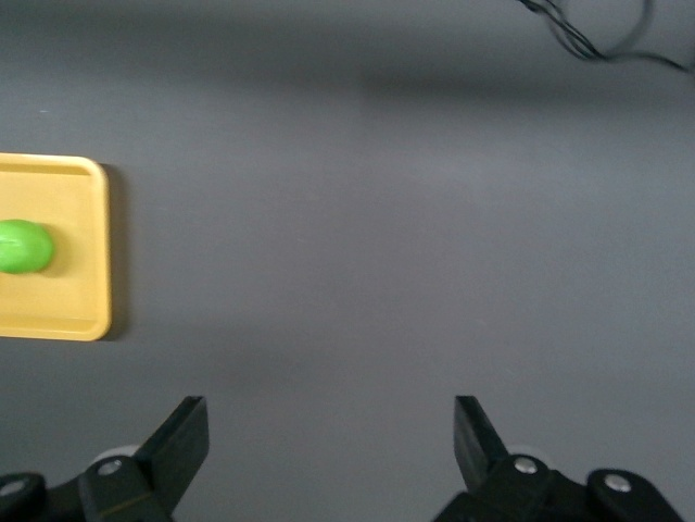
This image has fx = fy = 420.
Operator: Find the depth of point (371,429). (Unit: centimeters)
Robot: 65.1 cm
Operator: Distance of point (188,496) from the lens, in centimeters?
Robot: 67.4 cm
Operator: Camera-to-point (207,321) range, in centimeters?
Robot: 63.6 cm
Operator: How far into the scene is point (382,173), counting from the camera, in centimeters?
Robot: 60.1 cm
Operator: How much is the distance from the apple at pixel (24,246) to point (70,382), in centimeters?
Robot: 22.9 cm
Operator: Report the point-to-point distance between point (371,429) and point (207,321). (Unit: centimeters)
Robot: 30.2 cm
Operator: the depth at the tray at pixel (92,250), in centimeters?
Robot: 62.3 cm
